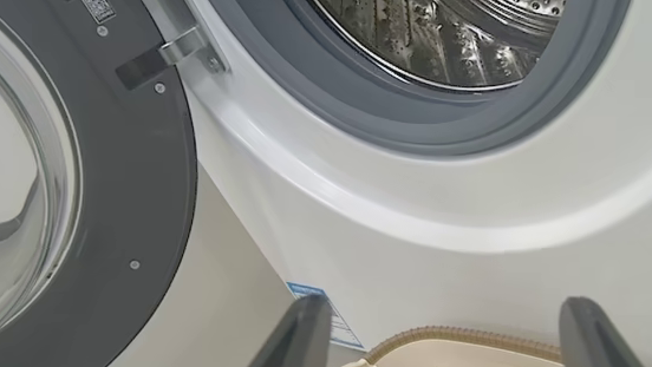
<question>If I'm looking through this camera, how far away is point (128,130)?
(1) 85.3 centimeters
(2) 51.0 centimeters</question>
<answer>(2)</answer>
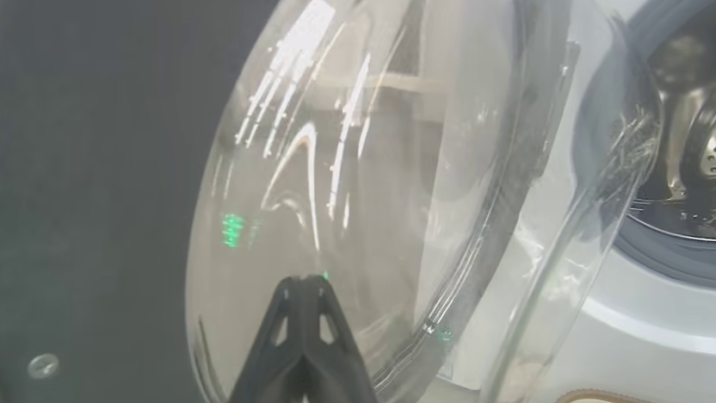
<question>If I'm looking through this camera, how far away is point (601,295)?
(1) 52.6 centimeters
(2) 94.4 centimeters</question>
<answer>(1)</answer>
